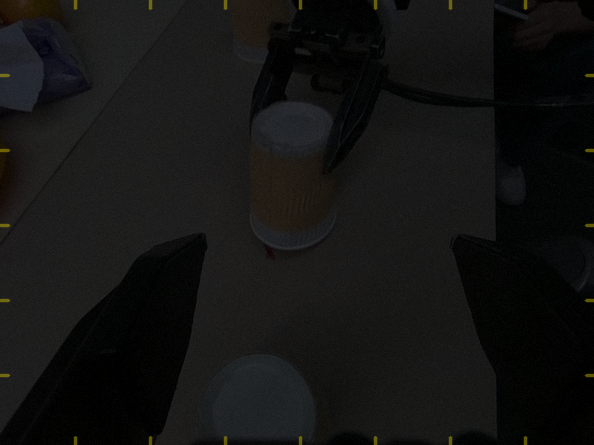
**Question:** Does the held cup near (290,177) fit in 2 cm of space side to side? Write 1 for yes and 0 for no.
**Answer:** 0

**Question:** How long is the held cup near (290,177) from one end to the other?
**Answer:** 10.5 cm

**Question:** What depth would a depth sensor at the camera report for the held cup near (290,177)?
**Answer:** 23.7 cm

